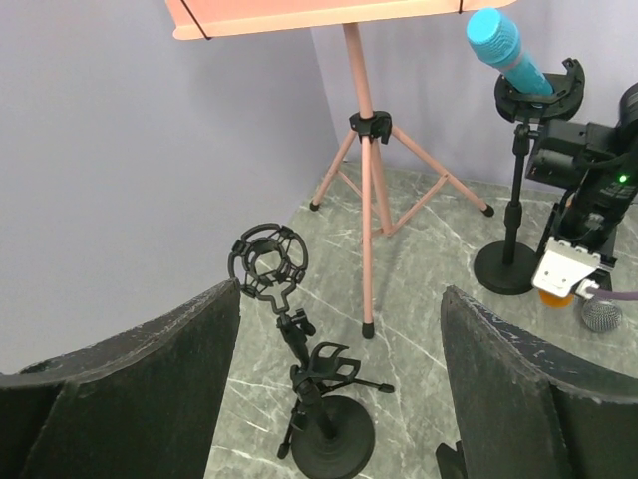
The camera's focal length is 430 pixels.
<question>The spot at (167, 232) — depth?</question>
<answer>That's 679 mm.</answer>
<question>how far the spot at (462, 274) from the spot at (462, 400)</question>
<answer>Roughly 642 mm.</answer>
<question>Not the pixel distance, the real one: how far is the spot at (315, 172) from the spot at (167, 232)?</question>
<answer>Around 407 mm, point to point.</answer>
